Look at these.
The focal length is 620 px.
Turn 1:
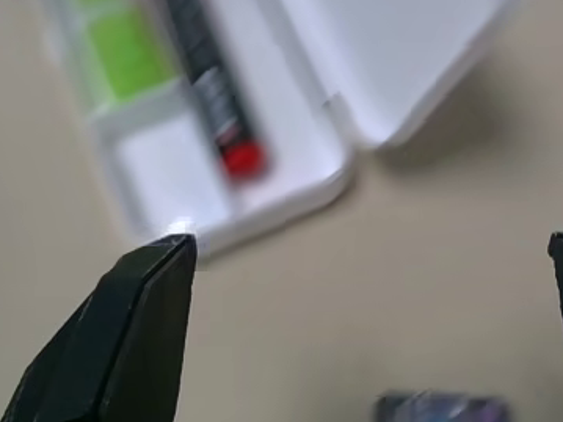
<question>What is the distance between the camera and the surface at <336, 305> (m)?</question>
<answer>0.219</answer>
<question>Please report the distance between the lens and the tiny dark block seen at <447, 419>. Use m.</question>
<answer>0.198</answer>
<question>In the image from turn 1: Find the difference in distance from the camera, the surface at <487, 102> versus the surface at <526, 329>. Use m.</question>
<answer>0.033</answer>
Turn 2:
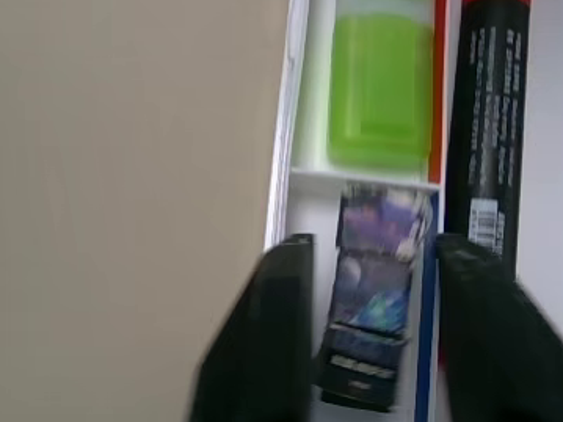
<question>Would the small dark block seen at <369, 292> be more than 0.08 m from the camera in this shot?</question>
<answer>Yes.</answer>
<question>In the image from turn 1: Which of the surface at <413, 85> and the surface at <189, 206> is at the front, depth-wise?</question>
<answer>surface at <413, 85></answer>
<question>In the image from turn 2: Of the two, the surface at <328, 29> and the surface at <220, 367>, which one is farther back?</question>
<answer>surface at <328, 29></answer>
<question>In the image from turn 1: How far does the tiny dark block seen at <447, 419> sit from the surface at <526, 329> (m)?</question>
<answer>0.043</answer>
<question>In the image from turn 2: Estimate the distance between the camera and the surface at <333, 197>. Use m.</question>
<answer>0.150</answer>
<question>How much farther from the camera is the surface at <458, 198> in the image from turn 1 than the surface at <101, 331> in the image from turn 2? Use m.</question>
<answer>0.086</answer>
